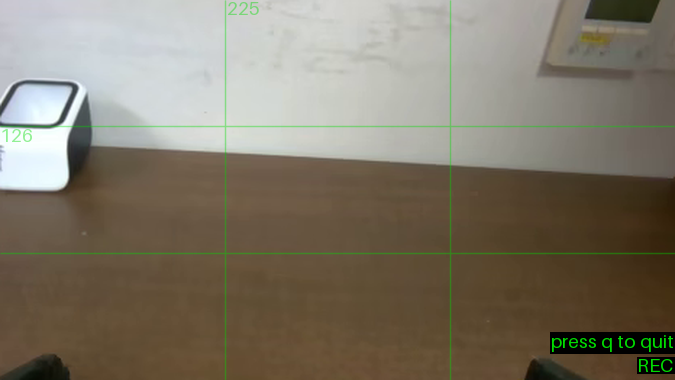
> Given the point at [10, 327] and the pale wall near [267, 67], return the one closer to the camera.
the point at [10, 327]
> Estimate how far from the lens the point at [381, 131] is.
approx. 645 millimetres
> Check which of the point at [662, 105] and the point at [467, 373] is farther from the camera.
the point at [662, 105]
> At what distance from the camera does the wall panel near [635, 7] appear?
approx. 613 millimetres
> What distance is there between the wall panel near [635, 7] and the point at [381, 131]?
approx. 335 millimetres
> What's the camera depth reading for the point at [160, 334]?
approx. 321 millimetres
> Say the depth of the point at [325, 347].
approx. 332 millimetres
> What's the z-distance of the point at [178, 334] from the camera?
approx. 324 millimetres
